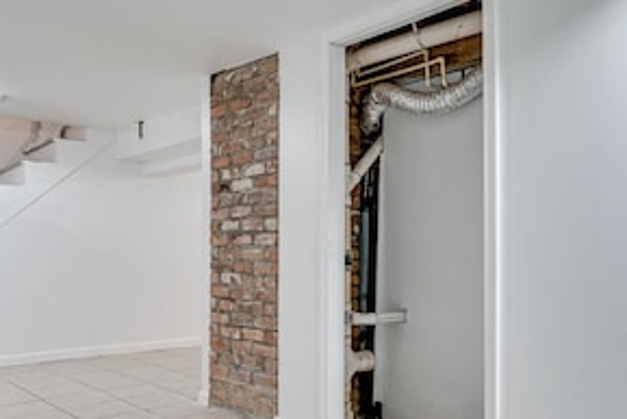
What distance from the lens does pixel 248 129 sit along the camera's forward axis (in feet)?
13.3

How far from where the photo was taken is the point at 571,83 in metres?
2.14

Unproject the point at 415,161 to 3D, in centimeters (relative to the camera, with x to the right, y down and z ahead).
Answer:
(63, -28, 361)

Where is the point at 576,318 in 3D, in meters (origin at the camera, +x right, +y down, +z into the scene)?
(0.96, 0.40, 2.07)

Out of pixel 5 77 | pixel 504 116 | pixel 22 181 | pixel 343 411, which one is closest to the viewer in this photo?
pixel 504 116

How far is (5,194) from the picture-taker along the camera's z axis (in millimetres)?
6098

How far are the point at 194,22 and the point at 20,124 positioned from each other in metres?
4.24

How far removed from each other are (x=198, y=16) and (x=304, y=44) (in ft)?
1.96

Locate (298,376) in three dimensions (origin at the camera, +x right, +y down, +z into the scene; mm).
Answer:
(-73, 976, 3478)

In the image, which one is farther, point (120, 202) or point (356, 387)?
point (120, 202)

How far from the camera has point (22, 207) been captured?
6184mm

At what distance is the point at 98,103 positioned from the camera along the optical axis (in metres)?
5.42

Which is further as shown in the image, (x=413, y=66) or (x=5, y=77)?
(x=5, y=77)

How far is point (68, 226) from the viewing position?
644cm

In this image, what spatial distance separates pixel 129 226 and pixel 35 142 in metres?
1.31

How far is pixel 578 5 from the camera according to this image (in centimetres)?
215

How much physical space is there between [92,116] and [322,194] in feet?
11.0

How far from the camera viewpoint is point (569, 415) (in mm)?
2064

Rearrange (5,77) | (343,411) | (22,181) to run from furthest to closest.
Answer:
(22,181), (5,77), (343,411)

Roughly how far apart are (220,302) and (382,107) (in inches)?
69.0

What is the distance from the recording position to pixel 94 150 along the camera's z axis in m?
6.55

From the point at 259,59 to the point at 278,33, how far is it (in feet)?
1.56

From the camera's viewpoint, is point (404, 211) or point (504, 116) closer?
point (504, 116)
